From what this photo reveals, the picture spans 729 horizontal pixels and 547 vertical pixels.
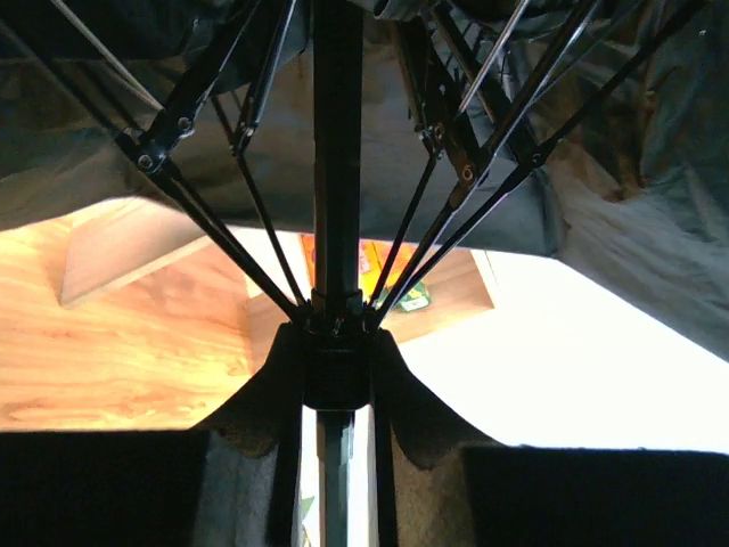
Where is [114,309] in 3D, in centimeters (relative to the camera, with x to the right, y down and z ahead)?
(-30.7, 4.4, 59.1)

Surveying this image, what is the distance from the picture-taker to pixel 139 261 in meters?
0.51

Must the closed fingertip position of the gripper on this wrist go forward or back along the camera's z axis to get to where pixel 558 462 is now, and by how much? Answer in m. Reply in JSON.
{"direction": "back", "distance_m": 0.116}

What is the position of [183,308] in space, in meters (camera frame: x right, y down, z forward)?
(-0.273, 0.053, 0.732)

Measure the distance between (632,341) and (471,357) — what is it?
0.853ft

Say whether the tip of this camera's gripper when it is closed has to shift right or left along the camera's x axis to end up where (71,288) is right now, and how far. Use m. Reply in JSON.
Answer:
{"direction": "left", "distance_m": 0.321}

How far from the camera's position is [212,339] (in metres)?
0.77

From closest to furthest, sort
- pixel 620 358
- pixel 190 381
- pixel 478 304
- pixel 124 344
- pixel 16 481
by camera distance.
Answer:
pixel 16 481, pixel 124 344, pixel 190 381, pixel 620 358, pixel 478 304

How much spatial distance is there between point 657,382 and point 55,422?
822mm

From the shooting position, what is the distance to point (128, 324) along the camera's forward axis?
0.60m

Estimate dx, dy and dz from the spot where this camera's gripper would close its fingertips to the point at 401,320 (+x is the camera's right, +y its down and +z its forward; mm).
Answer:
(77, 71, 795)

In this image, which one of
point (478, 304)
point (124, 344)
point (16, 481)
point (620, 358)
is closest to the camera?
point (16, 481)

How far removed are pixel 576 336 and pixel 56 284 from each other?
0.77 metres

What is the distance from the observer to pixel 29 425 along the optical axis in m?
0.43

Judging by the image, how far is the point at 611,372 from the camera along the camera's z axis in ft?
2.64

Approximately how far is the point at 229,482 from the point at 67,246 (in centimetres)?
63.1

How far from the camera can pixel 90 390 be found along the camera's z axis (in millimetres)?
511

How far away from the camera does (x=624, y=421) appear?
77.8 cm

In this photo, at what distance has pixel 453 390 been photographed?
87.8 cm

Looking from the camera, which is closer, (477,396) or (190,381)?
(190,381)

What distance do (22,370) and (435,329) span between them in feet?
2.14

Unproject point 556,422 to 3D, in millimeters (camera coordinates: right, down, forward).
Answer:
(313, 243, 809)

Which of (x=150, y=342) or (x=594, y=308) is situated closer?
(x=150, y=342)

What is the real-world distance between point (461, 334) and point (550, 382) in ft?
0.55

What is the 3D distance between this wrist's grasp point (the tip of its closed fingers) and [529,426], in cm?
76.5

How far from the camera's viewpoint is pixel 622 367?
2.634 ft
